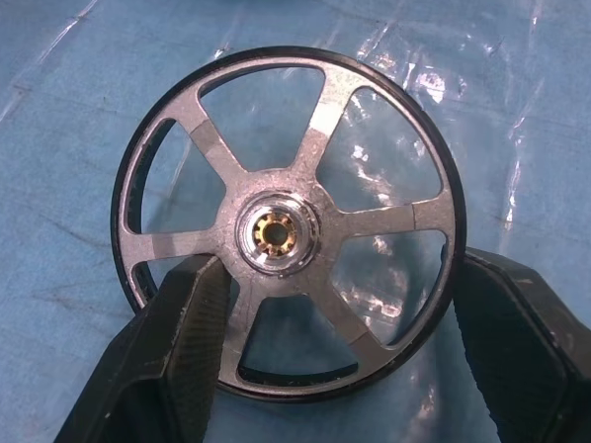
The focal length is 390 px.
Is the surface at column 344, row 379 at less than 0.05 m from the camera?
no

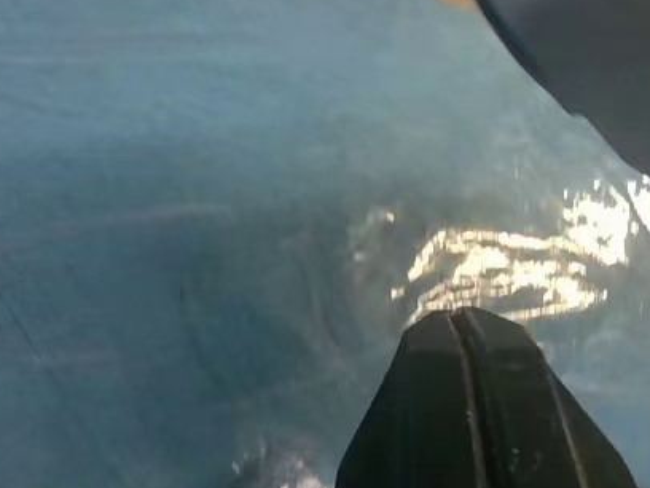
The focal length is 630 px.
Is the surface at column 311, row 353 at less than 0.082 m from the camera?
no

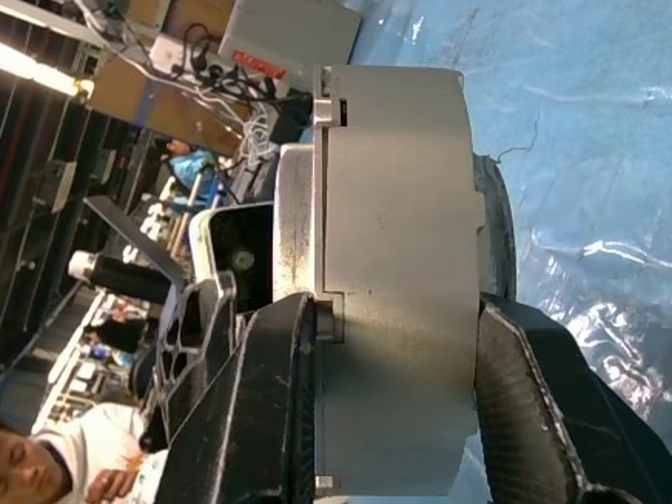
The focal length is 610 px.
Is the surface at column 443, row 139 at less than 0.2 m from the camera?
yes

